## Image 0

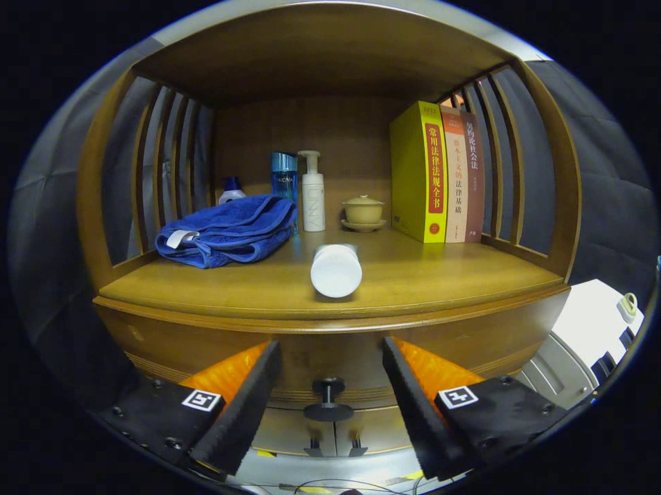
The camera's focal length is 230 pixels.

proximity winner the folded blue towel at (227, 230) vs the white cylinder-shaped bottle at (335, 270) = the white cylinder-shaped bottle
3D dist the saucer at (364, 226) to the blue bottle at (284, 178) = 18.4 centimeters
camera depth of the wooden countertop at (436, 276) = 20.0 centimeters
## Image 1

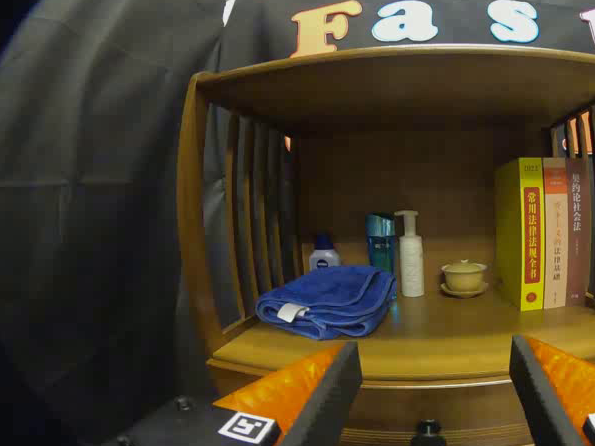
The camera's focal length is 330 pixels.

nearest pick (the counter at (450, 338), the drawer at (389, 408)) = the drawer
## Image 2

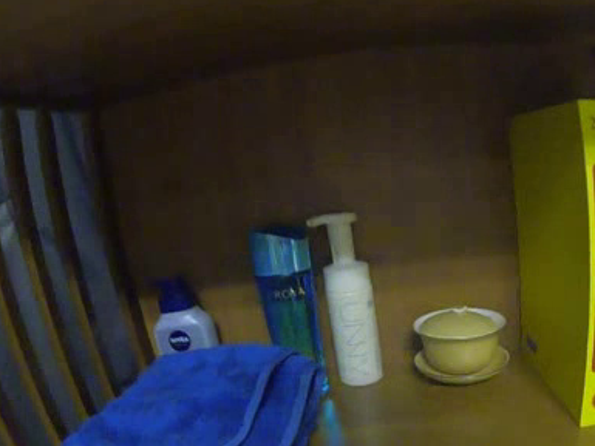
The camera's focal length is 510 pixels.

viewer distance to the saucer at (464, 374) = 42.4 centimeters
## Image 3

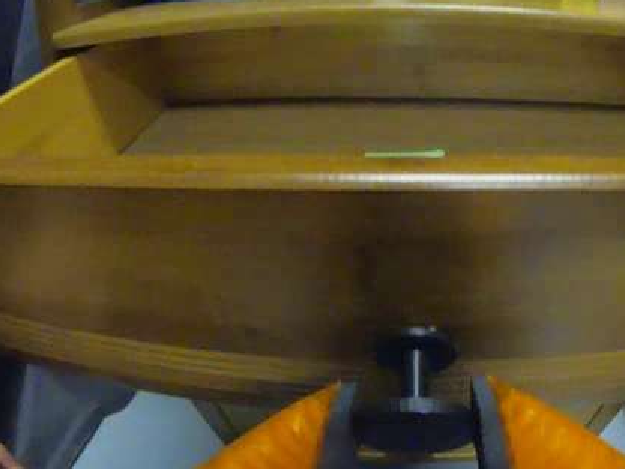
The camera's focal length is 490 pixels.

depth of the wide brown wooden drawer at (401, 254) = 13.2 centimeters
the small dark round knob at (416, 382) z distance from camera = 13.5 centimeters
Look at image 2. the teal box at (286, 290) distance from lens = 44.5 centimeters
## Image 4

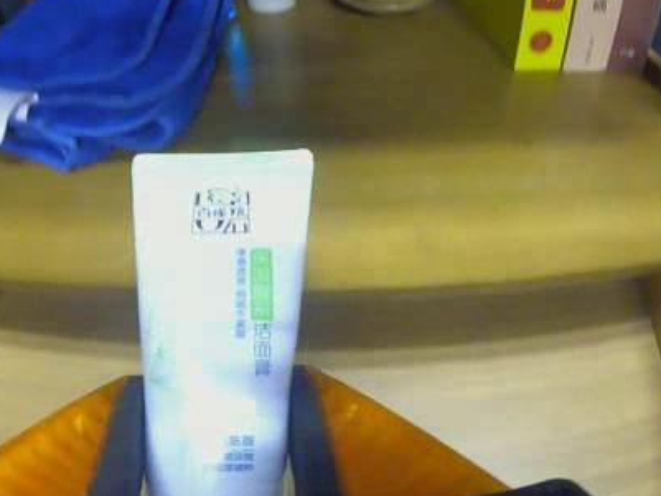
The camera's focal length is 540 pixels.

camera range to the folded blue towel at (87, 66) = 27.3 centimeters
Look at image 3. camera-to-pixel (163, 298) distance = 16.1 centimeters
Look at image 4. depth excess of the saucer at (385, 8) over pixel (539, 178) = 11.2 centimeters
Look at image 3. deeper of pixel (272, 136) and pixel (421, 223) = pixel (272, 136)
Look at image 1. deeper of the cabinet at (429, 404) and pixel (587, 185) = pixel (587, 185)
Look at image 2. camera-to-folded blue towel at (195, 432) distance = 30.2 centimeters
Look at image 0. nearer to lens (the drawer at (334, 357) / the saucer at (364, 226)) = the drawer
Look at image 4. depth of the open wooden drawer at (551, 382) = 35.8 centimeters
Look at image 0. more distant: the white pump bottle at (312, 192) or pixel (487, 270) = the white pump bottle at (312, 192)
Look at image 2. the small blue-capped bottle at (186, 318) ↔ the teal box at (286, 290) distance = 11.6 centimeters
